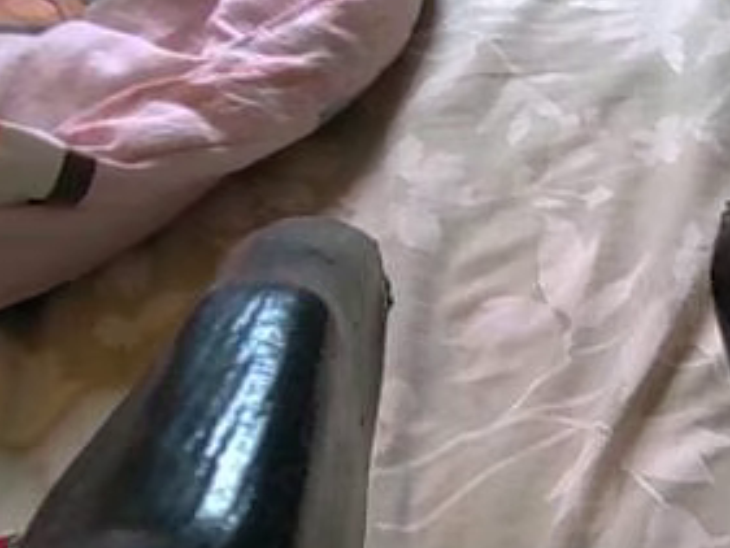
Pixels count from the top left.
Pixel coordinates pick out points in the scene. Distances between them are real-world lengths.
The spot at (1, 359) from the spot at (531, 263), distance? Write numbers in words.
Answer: Eight inches.
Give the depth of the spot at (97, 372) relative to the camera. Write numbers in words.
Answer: Sixteen inches.
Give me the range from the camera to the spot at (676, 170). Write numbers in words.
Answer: Sixteen inches.
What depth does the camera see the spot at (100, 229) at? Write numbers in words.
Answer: Sixteen inches.
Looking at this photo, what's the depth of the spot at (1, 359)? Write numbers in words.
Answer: Sixteen inches.
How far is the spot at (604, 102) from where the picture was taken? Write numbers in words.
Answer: Eighteen inches.
